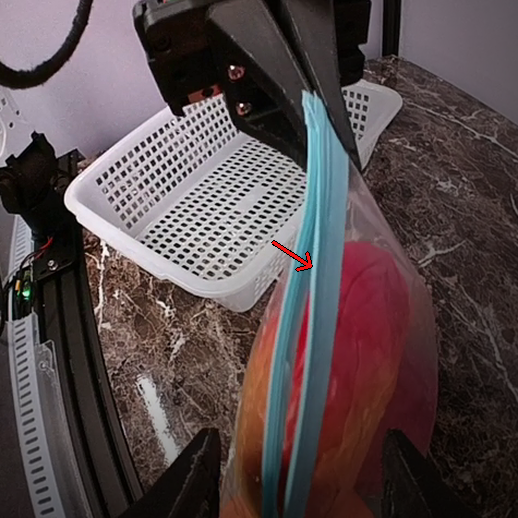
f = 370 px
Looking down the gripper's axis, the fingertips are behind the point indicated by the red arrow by 30 millimeters.
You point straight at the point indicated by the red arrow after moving 2 millimeters right and 40 millimeters up.
